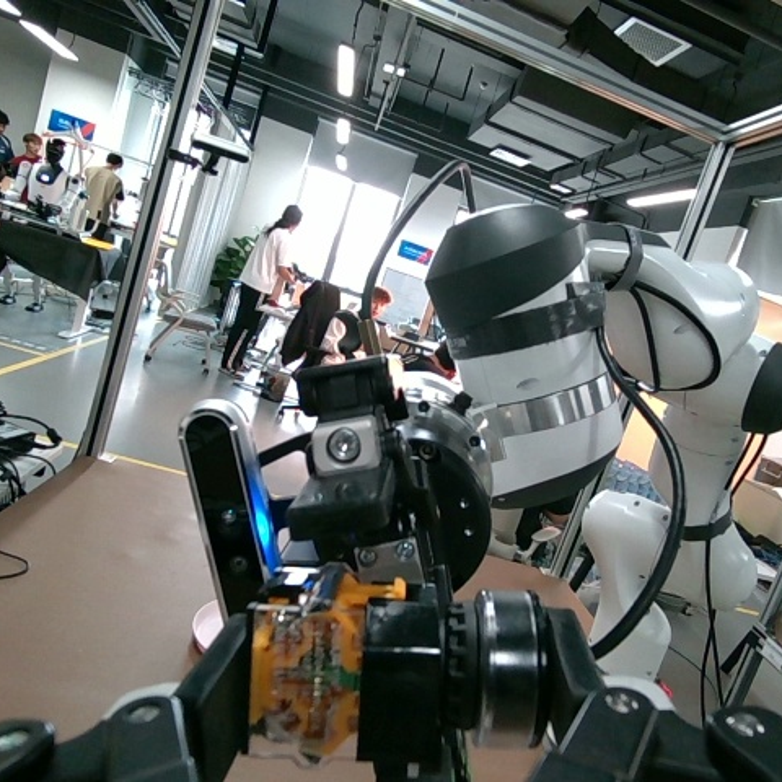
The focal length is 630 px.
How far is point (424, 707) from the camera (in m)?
0.133
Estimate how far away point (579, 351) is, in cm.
36.3
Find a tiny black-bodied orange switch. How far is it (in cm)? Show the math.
Position in the image: (307, 675)
Endpoints: (252, 632), (361, 671)
Span in the image = sqrt((361 - 252)^2 + (671 - 632)^2) = 116 px
Physical span ≈ 2.5 cm
Depth = focal length * physical span / span in the image = 630 * 2.5 / 116 = 13.6 cm
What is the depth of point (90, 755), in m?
0.107
